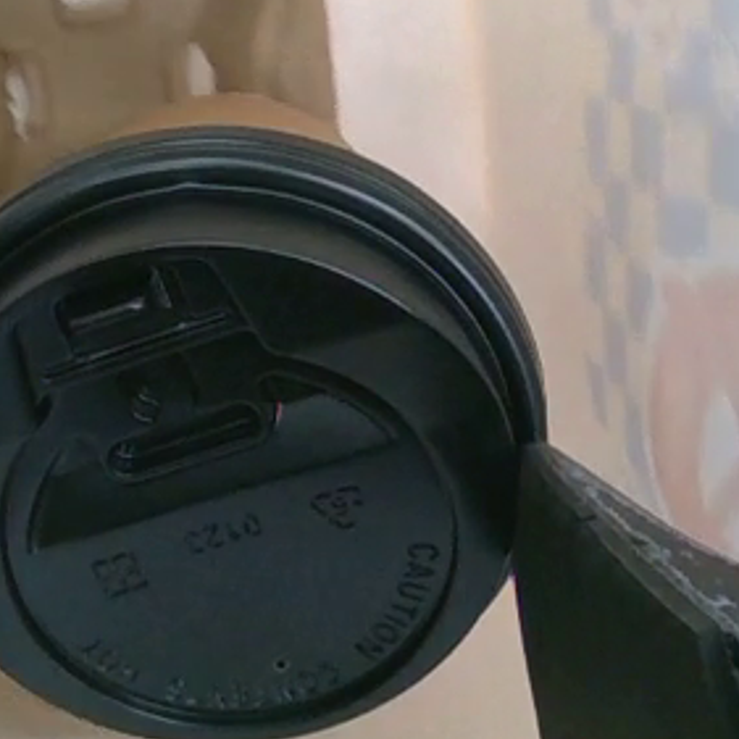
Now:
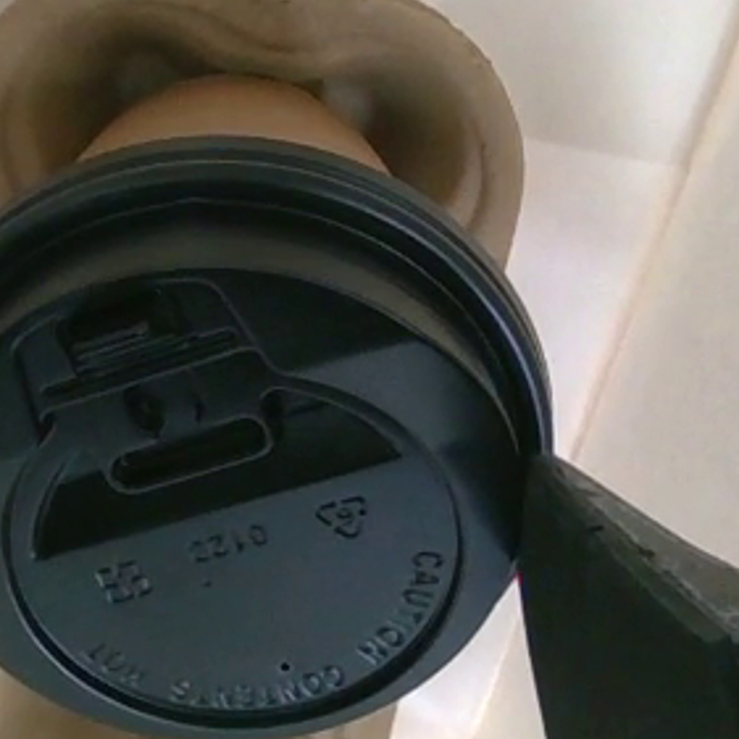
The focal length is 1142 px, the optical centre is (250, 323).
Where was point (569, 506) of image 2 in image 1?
on the gripper
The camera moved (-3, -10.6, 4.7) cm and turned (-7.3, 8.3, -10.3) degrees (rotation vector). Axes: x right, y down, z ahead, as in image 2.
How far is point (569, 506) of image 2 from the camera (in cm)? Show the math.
Same point in image 1: it moves with the camera, so can't triangulate
Depth by eye ≈ 12.4 cm
